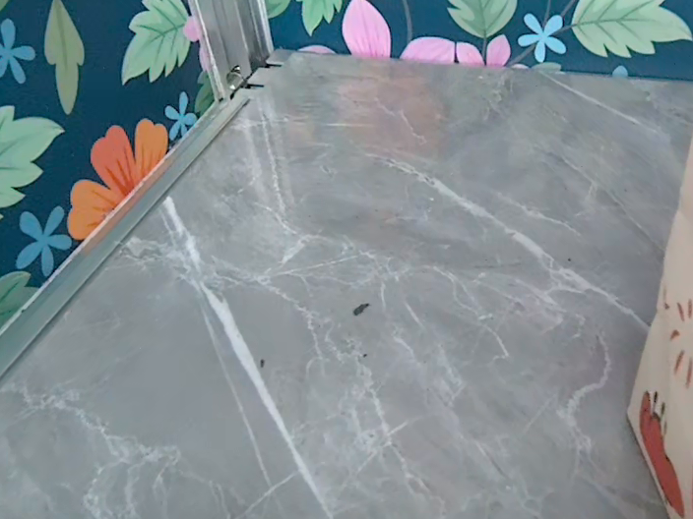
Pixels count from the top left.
Prompt: what's the real distance the surface at (x=411, y=315) to the surface at (x=513, y=376)
No need to be exact.
Response: About 5 cm.

Prompt: Estimate how far from the lens the surface at (x=513, y=376) is. No need to be exact.
Response: About 24 cm.

Prompt: Say the depth of the surface at (x=272, y=289). No need to be exact.
Response: About 30 cm.

Prompt: If I'm looking through this camera, how far away is the surface at (x=411, y=315)? No need to be exact.
Response: About 27 cm.

Prompt: Which sits further from the lens, the surface at (x=598, y=273) or the surface at (x=550, y=39)?
Response: The surface at (x=550, y=39).

